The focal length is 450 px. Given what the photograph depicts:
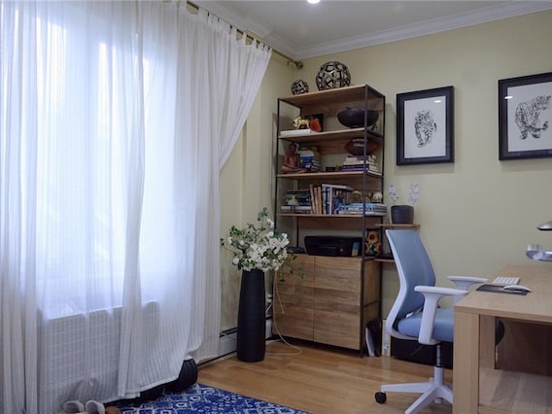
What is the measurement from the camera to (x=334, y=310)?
3.60 m

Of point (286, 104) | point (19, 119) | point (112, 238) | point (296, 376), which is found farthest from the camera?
point (286, 104)

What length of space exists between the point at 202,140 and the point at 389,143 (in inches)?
66.3

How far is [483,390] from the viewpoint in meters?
1.61

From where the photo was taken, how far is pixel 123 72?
2541 mm

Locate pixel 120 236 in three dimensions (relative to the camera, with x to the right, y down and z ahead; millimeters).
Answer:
(-886, 169, 2551)

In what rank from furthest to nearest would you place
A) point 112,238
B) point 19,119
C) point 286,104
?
point 286,104
point 112,238
point 19,119

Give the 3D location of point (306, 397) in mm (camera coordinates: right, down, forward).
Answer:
(183, 1141, 2680)

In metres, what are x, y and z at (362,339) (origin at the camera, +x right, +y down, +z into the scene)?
(0.67, 1.03, 3.49)

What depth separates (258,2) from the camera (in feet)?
10.9

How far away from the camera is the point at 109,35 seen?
2474 millimetres

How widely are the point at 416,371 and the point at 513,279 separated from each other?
1189mm

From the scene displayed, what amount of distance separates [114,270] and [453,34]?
123 inches

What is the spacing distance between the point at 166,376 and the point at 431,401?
1526 mm

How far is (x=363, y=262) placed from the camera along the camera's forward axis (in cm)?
353

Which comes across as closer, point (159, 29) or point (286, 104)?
point (159, 29)

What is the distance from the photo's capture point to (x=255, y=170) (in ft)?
12.5

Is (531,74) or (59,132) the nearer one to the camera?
(59,132)

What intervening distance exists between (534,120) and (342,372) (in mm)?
2283

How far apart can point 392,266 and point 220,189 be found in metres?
1.60

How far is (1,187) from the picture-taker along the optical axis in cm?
202

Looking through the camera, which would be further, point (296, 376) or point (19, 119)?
point (296, 376)

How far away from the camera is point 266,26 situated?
147 inches
